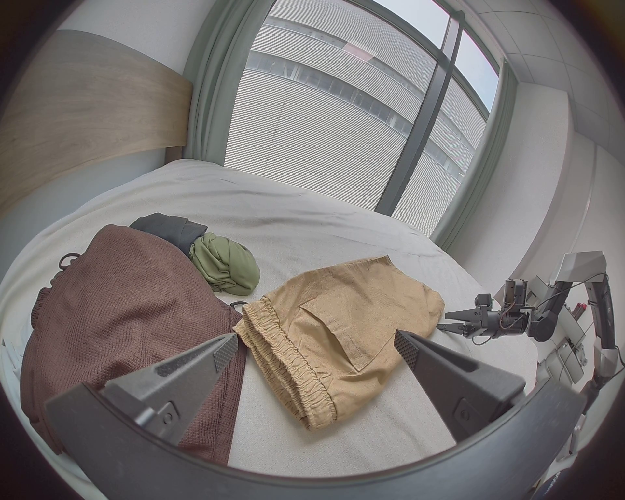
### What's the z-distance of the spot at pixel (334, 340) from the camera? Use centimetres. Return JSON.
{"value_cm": 19.1}

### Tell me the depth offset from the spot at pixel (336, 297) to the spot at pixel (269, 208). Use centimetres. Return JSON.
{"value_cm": 29.0}

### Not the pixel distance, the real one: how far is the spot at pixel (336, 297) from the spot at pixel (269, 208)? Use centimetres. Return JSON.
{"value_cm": 41.3}

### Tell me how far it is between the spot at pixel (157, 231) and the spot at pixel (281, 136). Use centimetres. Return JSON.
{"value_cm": 107.8}

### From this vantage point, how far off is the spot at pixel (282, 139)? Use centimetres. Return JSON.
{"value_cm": 100.2}

